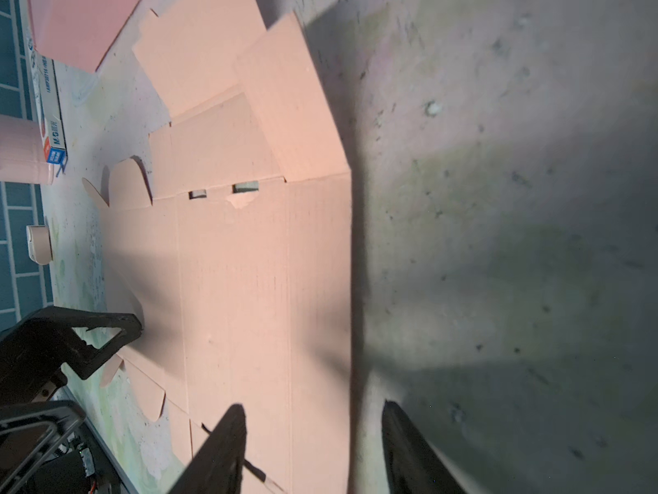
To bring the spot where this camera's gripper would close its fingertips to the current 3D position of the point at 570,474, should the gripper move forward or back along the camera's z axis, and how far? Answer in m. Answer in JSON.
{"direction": "back", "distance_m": 0.018}

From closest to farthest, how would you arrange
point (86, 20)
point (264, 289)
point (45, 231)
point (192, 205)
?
point (264, 289)
point (192, 205)
point (86, 20)
point (45, 231)

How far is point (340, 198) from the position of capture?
0.105 meters

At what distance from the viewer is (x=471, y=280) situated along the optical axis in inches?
3.36

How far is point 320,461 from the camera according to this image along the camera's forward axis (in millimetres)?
119

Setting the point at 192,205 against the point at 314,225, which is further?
the point at 192,205

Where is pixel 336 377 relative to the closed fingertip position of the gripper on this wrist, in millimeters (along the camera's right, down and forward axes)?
(11, -4, 20)

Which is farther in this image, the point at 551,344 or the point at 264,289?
the point at 264,289

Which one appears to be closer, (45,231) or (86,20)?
(86,20)

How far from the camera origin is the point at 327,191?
108 mm

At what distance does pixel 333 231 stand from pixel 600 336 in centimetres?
7.7

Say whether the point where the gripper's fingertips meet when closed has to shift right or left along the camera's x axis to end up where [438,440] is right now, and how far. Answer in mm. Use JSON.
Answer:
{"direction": "right", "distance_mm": 44}

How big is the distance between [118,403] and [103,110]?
29.8 cm

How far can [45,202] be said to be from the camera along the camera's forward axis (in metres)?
0.481

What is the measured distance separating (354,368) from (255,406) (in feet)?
0.228

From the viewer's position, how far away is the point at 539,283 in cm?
7.6

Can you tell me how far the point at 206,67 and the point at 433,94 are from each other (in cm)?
11.6

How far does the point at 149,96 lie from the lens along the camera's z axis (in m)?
0.200

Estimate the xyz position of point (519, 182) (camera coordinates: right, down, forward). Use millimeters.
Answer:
(50, -16, 78)

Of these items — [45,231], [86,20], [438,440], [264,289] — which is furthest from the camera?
[45,231]

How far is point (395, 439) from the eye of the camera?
0.077 meters

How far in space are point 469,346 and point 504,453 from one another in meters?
0.029

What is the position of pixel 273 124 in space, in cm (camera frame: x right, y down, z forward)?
(-2.2, -4.5, 11.1)

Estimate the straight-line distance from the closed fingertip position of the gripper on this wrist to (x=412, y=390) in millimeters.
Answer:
38

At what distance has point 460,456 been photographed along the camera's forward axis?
89 mm

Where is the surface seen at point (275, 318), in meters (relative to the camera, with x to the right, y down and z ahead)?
(-0.026, 0.032, 0.130)

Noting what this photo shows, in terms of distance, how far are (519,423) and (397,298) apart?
1.78 inches
